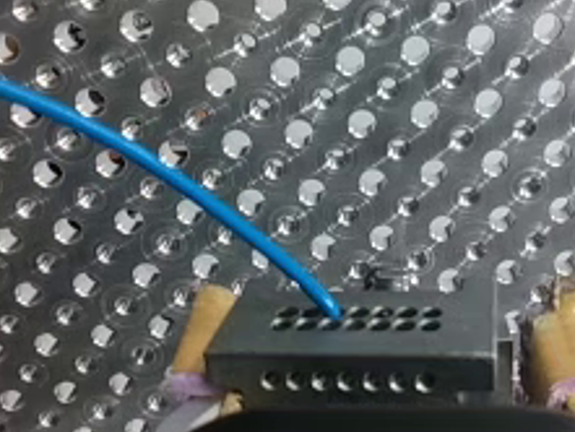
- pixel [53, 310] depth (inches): 11.0
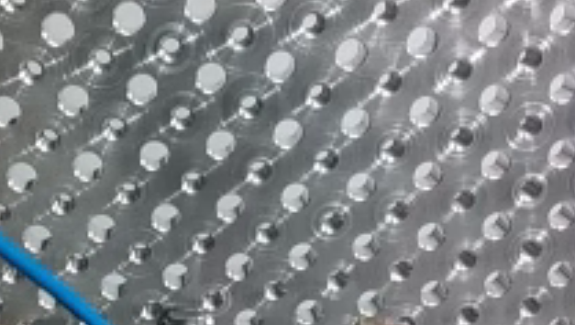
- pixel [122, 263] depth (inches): 10.0
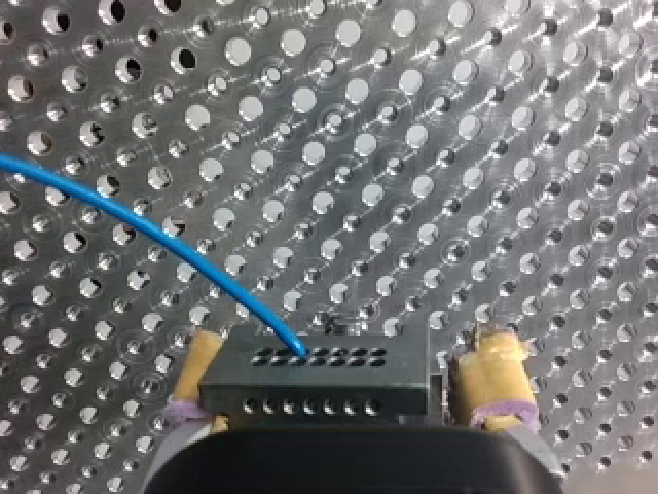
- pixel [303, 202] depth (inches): 9.7
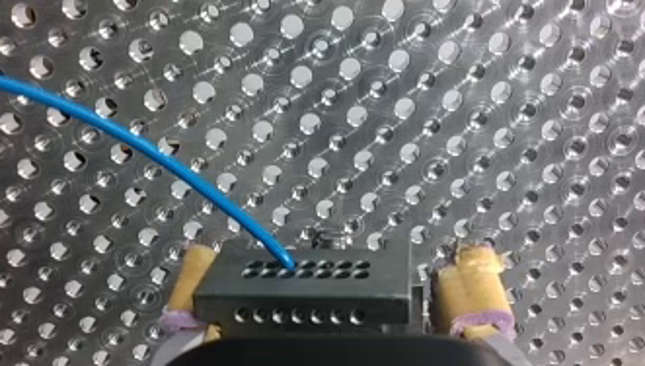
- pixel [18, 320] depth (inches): 11.0
